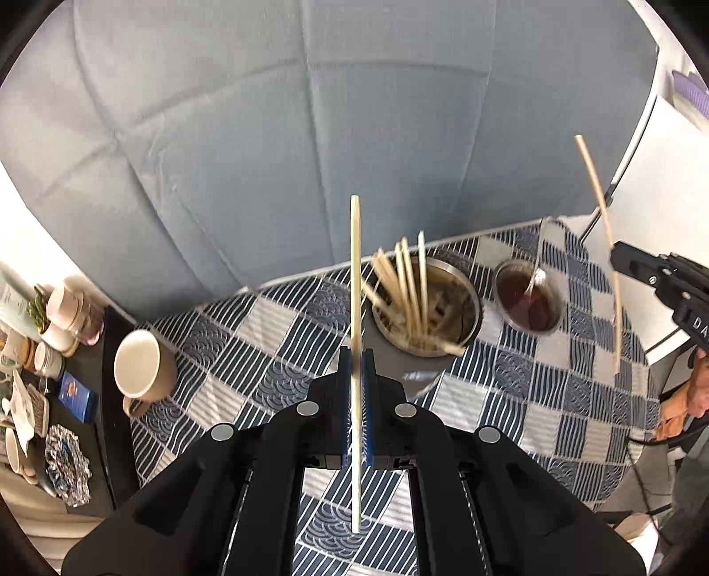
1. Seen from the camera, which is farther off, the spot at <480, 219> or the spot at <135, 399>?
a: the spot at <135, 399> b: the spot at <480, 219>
b: the spot at <480, 219>
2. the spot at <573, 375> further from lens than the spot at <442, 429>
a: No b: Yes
b: Yes
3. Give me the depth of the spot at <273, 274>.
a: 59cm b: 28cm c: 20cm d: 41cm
d: 41cm
